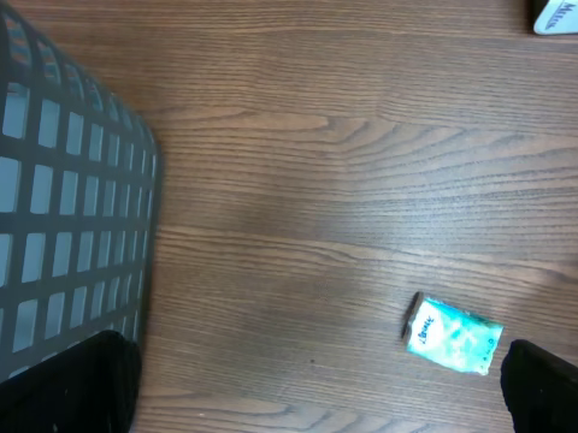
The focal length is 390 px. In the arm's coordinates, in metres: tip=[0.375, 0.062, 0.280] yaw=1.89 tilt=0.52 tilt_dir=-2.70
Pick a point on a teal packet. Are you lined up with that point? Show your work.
Teal packet: pixel (453, 337)
Where the gripper would land: (336, 269)
Offset right in the image ≈ 0.104 m
Offset up in the image ≈ -0.057 m
Image right, in the arm's axes = (cos(yaw), sin(yaw)) = (cos(1.89), sin(1.89)) = (-0.314, 0.949)
Image up, in the arm's axes = (-sin(yaw), cos(yaw)) = (-0.949, -0.314)
Move = offset right × image right + offset up × image up = 0.104 × (-0.314, 0.949) + (-0.057) × (-0.949, -0.314) = (0.021, 0.117) m
New position = tip + move = (0.375, 0.062) + (0.021, 0.117) = (0.396, 0.179) m
Length of the move = √(0.021² + 0.117²) = 0.119 m
Lined up (within 0.02 m)? 0.119 ≥ 0.02, so no
